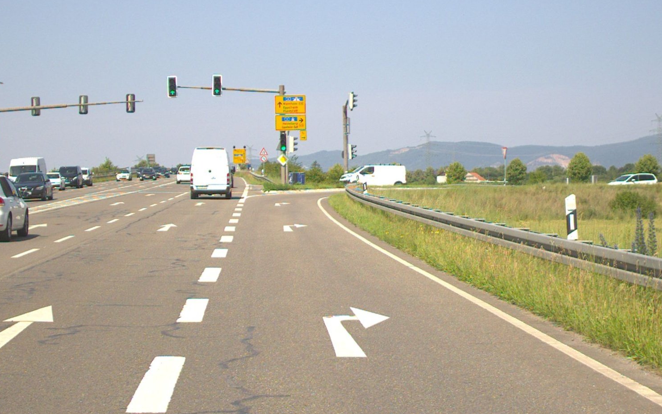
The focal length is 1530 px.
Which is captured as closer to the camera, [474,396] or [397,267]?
[474,396]

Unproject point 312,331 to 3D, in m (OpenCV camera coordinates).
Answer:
(-0.18, 1.21, 15.04)

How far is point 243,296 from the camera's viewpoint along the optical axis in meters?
19.2

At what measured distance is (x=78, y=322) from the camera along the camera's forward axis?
15.7m

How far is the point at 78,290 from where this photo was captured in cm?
1971

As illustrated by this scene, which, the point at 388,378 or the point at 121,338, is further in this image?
the point at 121,338

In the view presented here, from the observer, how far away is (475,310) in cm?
1753

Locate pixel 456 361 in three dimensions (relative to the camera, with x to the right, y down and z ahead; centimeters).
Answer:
(105, 128, 1279)

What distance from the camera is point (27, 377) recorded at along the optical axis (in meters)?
11.6

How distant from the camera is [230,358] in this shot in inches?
500

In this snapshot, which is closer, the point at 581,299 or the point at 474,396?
the point at 474,396

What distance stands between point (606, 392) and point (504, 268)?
916 cm

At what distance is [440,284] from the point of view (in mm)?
21313

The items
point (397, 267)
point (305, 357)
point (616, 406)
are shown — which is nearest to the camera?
point (616, 406)

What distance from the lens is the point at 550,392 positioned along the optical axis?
36.0ft

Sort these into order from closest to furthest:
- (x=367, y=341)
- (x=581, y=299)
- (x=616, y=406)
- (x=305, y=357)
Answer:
1. (x=616, y=406)
2. (x=305, y=357)
3. (x=367, y=341)
4. (x=581, y=299)

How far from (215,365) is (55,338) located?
107 inches

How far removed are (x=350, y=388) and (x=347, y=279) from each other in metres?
11.2

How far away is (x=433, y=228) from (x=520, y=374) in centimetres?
1977

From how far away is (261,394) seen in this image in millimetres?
10721

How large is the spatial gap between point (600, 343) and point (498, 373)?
8.00 feet

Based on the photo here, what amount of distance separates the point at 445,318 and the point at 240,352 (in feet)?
12.9

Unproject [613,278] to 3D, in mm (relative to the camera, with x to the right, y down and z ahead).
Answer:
(2850, 719, 15393)
